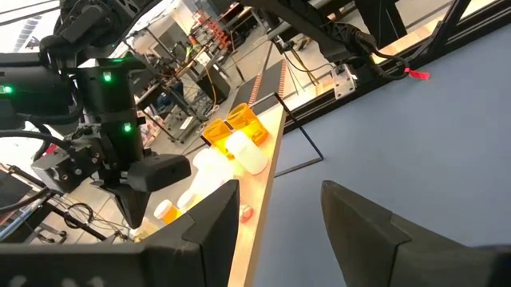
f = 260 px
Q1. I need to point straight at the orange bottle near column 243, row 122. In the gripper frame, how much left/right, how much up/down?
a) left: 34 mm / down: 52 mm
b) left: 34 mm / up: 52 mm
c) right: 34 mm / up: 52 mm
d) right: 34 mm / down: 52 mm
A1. a) left: 34 mm / down: 52 mm

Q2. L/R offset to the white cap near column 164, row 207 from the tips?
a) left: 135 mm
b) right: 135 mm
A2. a) left: 135 mm

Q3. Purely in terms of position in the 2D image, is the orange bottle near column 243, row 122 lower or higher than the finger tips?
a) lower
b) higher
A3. b) higher

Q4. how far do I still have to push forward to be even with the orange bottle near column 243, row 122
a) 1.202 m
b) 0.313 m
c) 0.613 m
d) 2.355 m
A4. b) 0.313 m

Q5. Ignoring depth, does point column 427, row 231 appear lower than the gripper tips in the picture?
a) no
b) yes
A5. b) yes

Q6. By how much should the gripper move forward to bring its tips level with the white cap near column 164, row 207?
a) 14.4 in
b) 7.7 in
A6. b) 7.7 in

